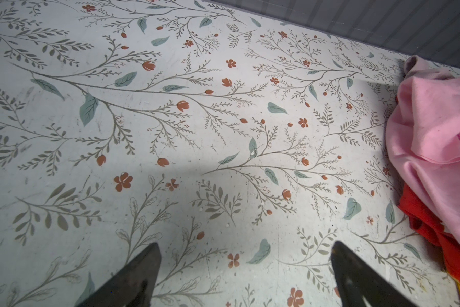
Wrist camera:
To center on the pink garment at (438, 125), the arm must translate right.
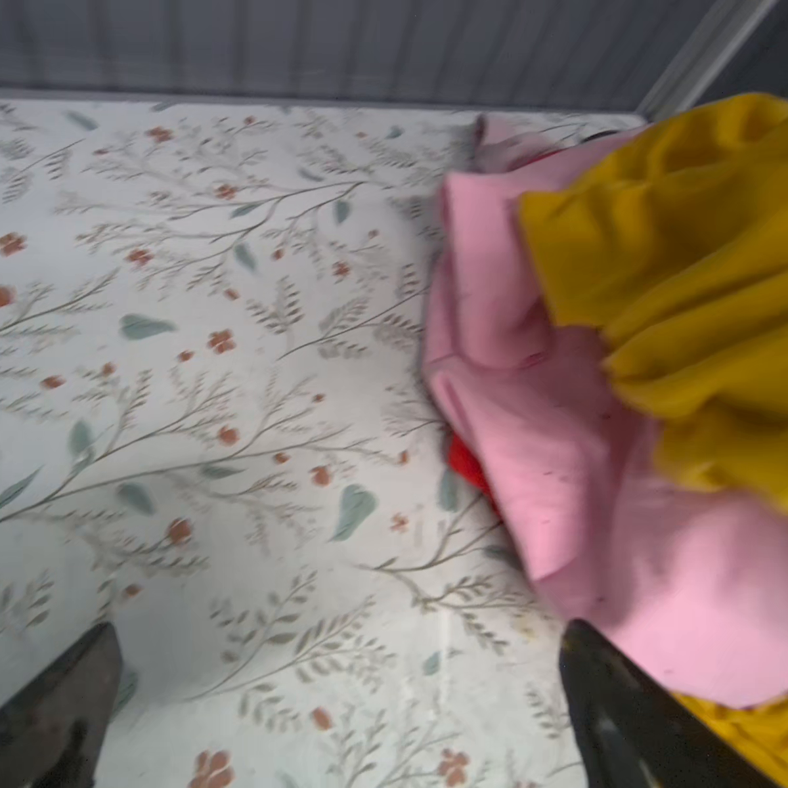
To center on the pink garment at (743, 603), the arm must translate right.
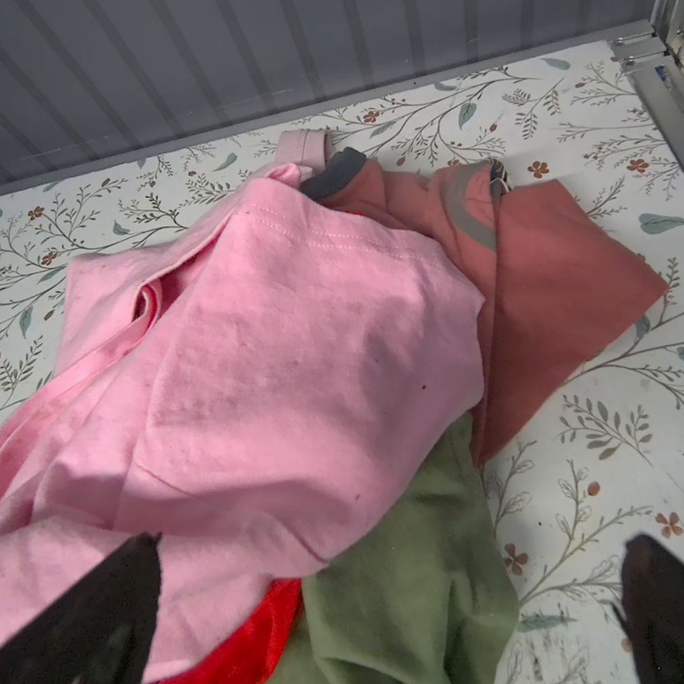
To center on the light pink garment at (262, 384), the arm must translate left.
